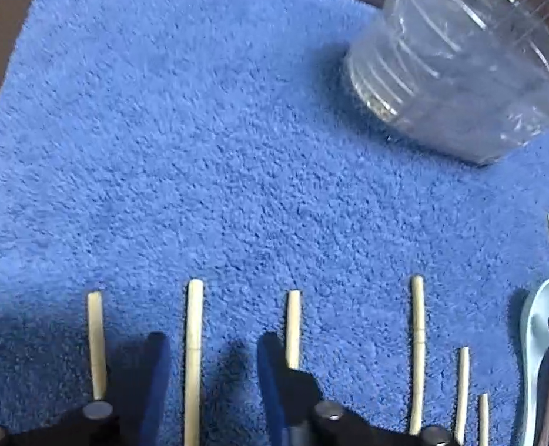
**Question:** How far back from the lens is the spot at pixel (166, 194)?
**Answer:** The camera is 5.7 in from the spot at pixel (166, 194).

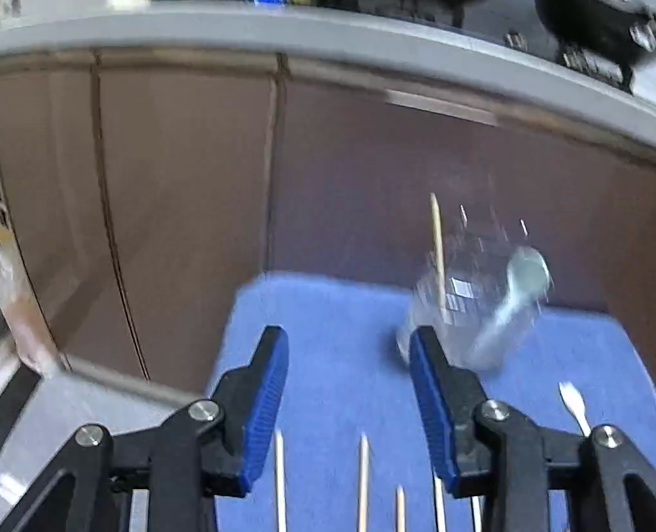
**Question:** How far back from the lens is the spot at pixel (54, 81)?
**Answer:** The camera is 15.9 in from the spot at pixel (54, 81).

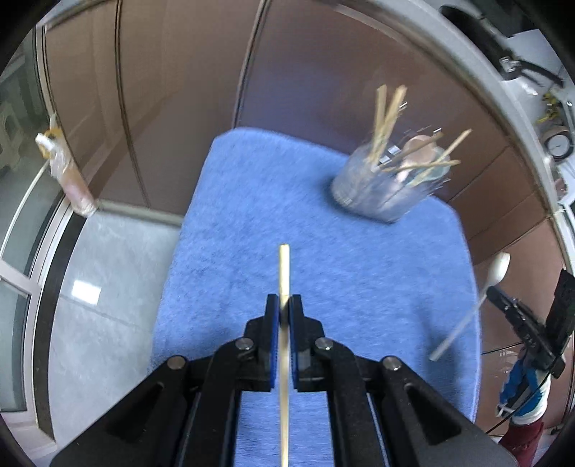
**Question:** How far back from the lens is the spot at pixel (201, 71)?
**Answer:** The camera is 10.2 in from the spot at pixel (201, 71).

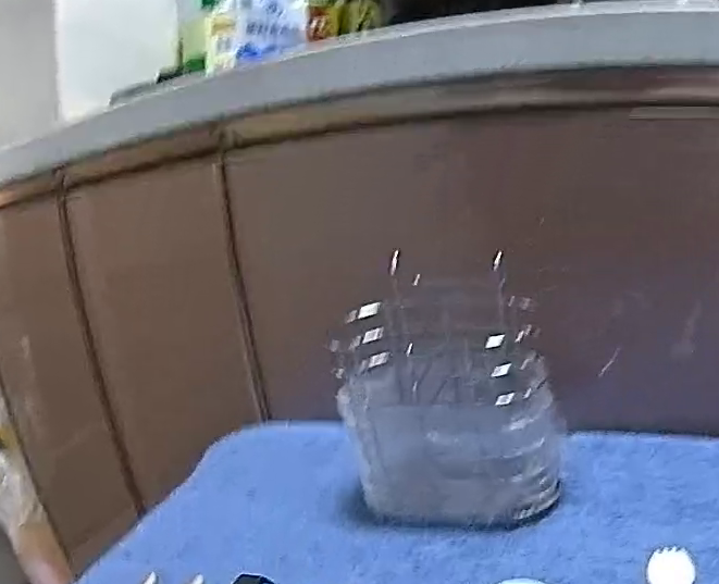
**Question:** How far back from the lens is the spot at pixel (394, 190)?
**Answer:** The camera is 21.3 in from the spot at pixel (394, 190).

